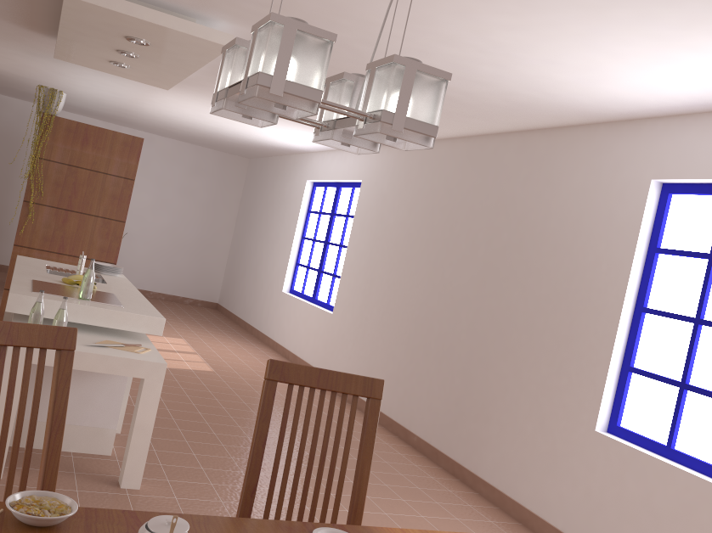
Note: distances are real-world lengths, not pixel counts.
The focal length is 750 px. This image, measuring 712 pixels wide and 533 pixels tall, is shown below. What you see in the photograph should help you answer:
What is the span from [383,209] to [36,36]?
11.0ft

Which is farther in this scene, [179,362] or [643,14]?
[179,362]

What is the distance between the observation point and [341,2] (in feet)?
11.3

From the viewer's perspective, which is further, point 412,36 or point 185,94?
point 185,94

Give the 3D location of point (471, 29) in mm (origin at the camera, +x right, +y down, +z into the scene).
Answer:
(524, -1082, 3428)

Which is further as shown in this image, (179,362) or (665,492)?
(179,362)

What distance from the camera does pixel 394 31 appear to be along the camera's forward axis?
3.71m

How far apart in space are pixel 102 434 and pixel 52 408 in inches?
97.3

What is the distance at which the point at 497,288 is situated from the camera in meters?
5.33

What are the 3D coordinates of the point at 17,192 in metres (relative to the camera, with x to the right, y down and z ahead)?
(-4.93, -1.08, 10.83)

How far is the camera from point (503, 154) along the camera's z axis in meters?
5.58

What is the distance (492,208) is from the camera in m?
5.58

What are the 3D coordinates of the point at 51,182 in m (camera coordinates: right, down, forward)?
(-2.72, -0.75, 6.66)

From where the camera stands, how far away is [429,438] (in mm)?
5750

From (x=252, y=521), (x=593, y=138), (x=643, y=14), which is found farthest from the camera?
(x=593, y=138)

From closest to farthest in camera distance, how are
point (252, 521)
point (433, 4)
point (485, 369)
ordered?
1. point (252, 521)
2. point (433, 4)
3. point (485, 369)

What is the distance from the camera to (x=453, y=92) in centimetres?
469

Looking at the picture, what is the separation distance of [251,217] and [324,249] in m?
3.01

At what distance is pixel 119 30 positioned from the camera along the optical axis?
4354mm

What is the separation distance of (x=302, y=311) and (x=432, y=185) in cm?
280

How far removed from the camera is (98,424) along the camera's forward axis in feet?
13.5

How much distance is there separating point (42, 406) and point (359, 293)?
3.83 metres

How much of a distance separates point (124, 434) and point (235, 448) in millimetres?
700
